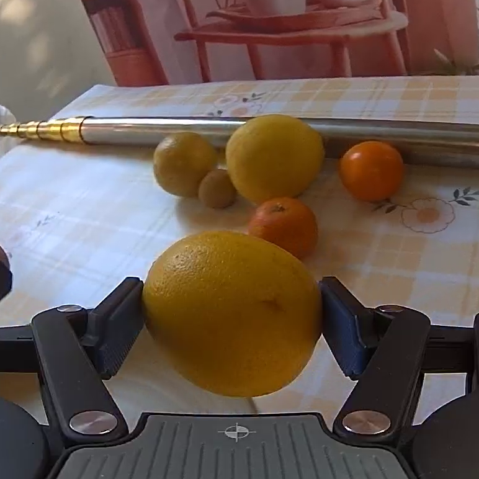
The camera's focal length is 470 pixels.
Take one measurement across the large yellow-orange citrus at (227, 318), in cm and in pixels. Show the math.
Physical size: about 4.5 cm
Edges: (198, 386), (262, 239)
Size in the image = sqrt((262 - 198)^2 + (386 - 239)^2) = 160 px
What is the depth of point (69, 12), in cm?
122.4
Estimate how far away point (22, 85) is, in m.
1.30
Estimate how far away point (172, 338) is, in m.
0.12
